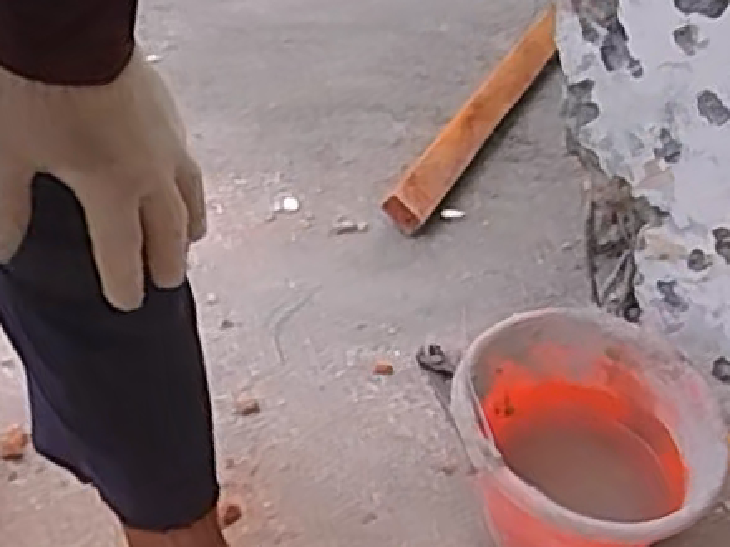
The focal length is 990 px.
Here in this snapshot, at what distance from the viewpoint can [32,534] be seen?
984 millimetres

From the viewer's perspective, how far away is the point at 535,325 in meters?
0.952

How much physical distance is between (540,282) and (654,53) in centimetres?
47.2

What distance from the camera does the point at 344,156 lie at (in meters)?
1.541

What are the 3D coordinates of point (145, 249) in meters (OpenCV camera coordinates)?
(-0.120, -0.014, 0.584)

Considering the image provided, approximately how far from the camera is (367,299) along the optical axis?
1.257 m

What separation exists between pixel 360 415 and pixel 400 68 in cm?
89.4

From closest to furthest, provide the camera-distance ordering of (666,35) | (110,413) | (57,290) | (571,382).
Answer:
(57,290) → (110,413) → (666,35) → (571,382)

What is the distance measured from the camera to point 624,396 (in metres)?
0.950

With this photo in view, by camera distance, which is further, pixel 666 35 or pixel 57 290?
pixel 666 35

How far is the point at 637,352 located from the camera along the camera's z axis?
0.922 m

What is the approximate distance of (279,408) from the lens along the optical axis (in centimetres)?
111.2

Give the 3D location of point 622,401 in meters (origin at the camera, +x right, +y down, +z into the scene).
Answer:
(0.255, 0.127, 0.953)

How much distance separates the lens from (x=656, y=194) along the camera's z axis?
927 mm

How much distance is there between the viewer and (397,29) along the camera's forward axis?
1985mm

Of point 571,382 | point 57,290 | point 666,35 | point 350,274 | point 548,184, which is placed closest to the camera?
point 57,290

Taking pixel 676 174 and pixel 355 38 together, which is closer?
pixel 676 174

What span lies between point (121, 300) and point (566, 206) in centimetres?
92.7

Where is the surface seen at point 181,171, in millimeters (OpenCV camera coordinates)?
(-100, -58, 580)

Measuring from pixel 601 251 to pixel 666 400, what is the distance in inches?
14.03

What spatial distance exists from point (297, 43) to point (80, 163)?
1411mm

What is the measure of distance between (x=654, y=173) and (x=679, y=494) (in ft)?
1.007

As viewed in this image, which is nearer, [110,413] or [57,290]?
[57,290]
